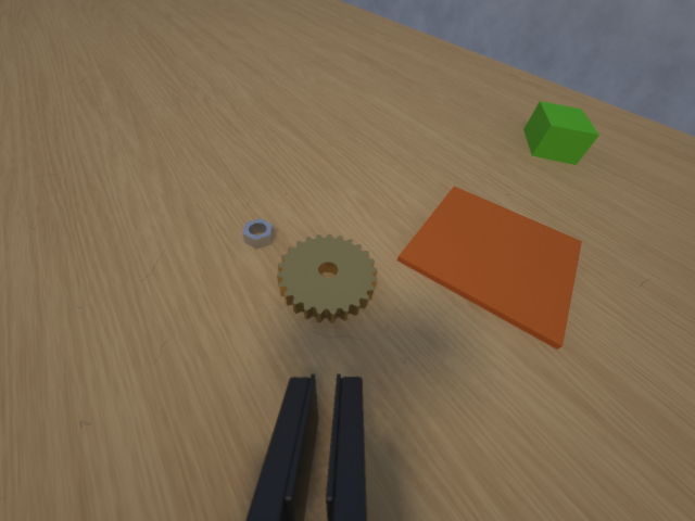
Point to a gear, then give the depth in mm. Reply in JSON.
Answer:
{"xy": [323, 290], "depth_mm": 117}

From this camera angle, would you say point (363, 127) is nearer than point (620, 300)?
No

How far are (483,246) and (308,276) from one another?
0.301 feet

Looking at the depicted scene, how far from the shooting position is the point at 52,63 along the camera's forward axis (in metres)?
0.253

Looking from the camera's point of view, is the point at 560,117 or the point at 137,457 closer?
the point at 137,457

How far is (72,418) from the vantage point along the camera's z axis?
3.46 inches

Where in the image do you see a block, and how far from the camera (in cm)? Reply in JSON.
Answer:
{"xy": [559, 132], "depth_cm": 20.8}

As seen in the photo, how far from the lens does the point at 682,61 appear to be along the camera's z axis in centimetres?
38.6

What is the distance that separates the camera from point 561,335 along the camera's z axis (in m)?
0.118

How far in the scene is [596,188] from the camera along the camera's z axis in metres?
0.202

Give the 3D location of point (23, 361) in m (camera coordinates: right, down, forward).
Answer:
(-0.109, 0.034, 0.097)

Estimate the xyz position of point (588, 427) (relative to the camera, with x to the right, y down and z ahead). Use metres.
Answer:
(0.084, 0.058, 0.100)

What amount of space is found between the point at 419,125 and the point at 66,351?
0.843ft

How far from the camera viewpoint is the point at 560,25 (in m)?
0.469

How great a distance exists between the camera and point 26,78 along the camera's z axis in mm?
230

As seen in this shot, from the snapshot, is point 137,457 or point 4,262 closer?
point 137,457

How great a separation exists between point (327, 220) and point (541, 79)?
1.239 ft

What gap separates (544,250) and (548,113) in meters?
0.137

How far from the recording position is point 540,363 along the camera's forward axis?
113 millimetres

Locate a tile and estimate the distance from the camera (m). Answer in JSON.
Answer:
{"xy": [498, 263], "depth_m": 0.142}

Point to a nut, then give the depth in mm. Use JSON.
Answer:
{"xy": [257, 229], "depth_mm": 143}
